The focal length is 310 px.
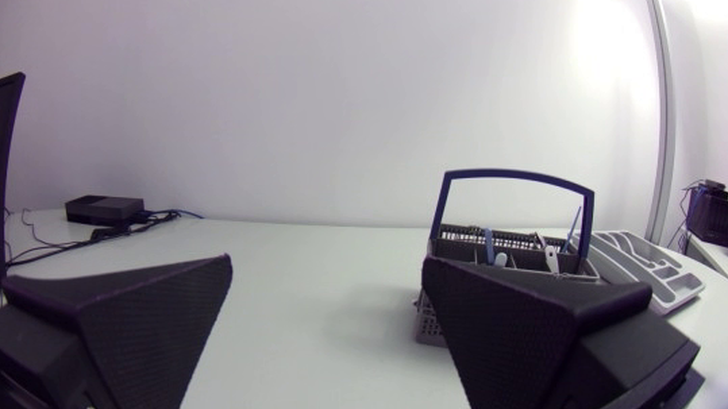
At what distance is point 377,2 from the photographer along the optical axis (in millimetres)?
682

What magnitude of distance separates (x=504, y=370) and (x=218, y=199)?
82.9 cm

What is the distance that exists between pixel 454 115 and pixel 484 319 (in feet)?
2.591

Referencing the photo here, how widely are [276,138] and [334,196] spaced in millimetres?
214

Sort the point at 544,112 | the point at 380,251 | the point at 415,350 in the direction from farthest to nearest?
the point at 544,112
the point at 380,251
the point at 415,350

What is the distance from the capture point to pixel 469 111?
78.4cm

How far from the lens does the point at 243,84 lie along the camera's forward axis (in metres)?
0.700

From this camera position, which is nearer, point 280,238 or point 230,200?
point 280,238

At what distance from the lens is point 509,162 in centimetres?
83.4

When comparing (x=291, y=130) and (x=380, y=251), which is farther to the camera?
(x=291, y=130)

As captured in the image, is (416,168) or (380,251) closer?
(380,251)

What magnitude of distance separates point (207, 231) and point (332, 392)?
0.550m

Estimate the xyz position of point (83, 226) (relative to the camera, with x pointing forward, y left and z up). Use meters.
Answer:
(0.562, 0.745, -0.072)

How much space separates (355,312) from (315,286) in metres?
0.095

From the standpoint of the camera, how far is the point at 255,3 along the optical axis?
0.646 metres

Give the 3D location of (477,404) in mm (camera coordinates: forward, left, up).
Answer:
(70, -34, -57)

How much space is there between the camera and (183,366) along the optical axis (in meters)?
0.062

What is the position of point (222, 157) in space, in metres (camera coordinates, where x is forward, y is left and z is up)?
(0.742, 0.374, 0.124)

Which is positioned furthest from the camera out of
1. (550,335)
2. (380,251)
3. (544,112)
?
(544,112)

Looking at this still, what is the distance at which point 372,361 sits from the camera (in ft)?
1.059

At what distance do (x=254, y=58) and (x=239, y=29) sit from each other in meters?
0.100

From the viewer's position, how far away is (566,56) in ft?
2.535

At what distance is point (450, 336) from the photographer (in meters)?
0.088
